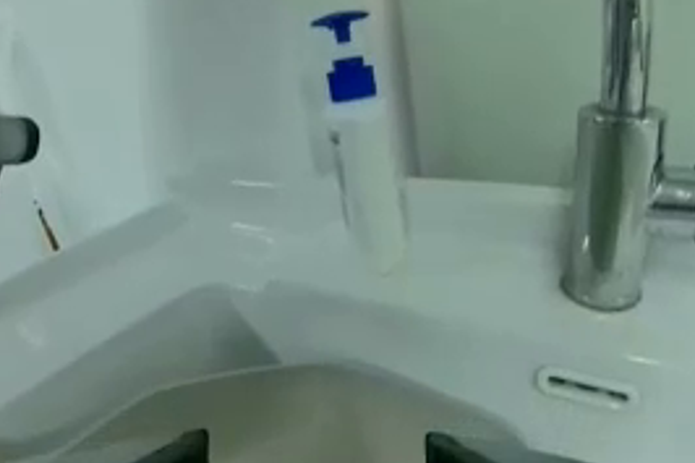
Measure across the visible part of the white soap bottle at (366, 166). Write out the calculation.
Actual span ≈ 14.0 cm
Edges: (346, 59), (387, 270)
Span in pixels = √((387 - 346)² + (270 - 59)²) = 215 px
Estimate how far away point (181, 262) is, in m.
0.405
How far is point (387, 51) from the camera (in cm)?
40.6
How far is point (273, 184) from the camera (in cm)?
40.6
